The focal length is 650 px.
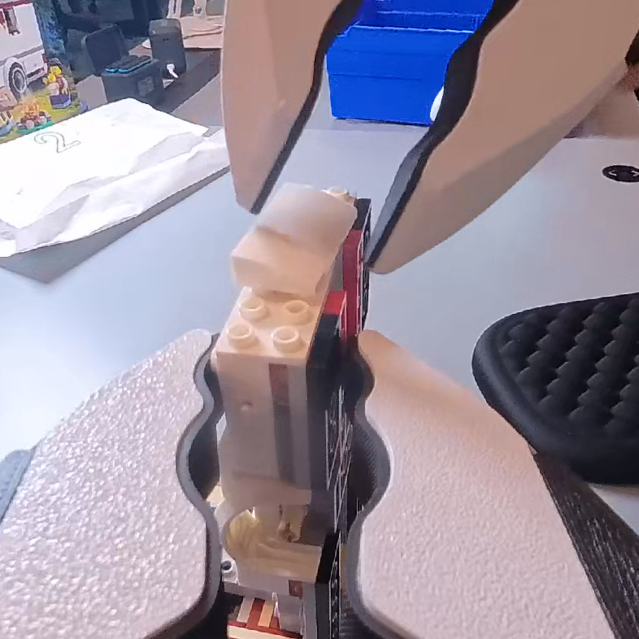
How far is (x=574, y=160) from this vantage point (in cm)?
61.9

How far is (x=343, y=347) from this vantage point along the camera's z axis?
12.6 cm

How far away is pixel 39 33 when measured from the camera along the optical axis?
64.2cm

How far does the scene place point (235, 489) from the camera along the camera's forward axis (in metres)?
0.129
